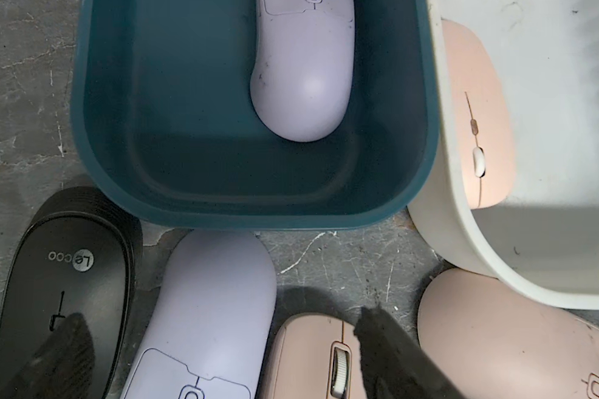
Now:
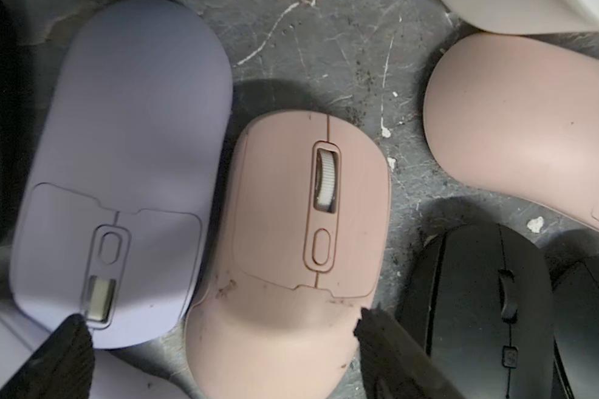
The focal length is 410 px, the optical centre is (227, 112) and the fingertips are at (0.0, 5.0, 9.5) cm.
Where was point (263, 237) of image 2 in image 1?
out of view
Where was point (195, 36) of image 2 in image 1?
[252, 256]
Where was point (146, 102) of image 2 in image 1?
[222, 300]
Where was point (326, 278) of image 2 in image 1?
out of view
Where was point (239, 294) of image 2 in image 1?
out of view
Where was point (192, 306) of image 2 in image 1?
out of view
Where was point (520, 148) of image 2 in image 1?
[488, 367]
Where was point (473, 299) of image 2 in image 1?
out of view
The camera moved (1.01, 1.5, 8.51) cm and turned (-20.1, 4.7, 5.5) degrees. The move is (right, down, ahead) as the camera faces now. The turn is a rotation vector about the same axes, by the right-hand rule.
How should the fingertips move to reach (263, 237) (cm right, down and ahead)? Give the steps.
Match in image 1: out of view, so can't triangulate
Estimated depth ≈ 12.7 cm
Right of the camera ≈ 1.1 cm
Down from the camera ≈ 3.6 cm
From the fingertips = (right, down, depth) - fingertips = (1.1, 3.6, 12.7) - (0.0, 5.0, 9.5) = (1.1, -1.4, 3.2) cm
If I closed now, would that point be between the fingertips? no
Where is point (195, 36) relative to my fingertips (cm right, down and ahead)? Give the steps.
Match in image 1: (252, 256)
Lens distortion: small, but non-square pixels can throw off triangulation
Estimated depth ≈ 13.7 cm
Right of the camera = (x - centre x) * depth / focal length = (195 - 227) * 13.7 / 410 = -1.1 cm
Down from the camera = (y - centre y) * depth / focal length = (36 - 112) * 13.7 / 410 = -2.5 cm
From the fingertips = (right, down, depth) - fingertips = (-1.1, -2.5, 13.7) - (0.0, 5.0, 9.5) = (-1.1, -7.5, 4.2) cm
If I closed now, would that point be between the fingertips? no
